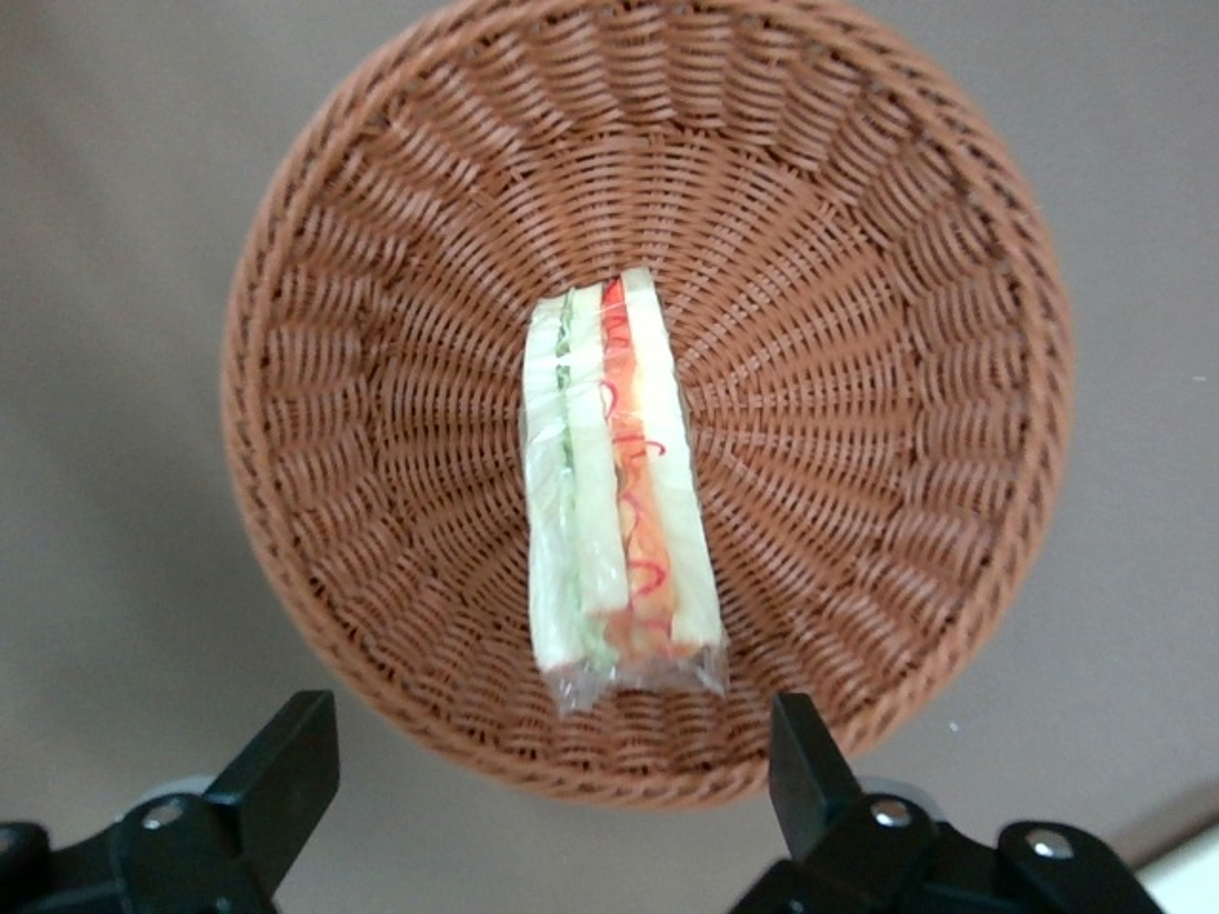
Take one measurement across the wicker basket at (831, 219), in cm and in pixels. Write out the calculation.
Actual span ≈ 29.0 cm
Edge pixels: (225, 403), (1067, 403)
Apparent span = 1067 - 225 = 842 px
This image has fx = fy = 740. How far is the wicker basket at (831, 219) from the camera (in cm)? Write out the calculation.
Distance = focal length × actual span / apparent span = 740 × 29.0 / 842 = 25.5 cm
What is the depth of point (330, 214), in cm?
26.1
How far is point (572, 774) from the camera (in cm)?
27.1
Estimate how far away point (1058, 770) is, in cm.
31.5
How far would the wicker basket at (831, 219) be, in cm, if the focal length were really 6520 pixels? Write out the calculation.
Distance = focal length × actual span / apparent span = 6520 × 29.0 / 842 = 224.6 cm
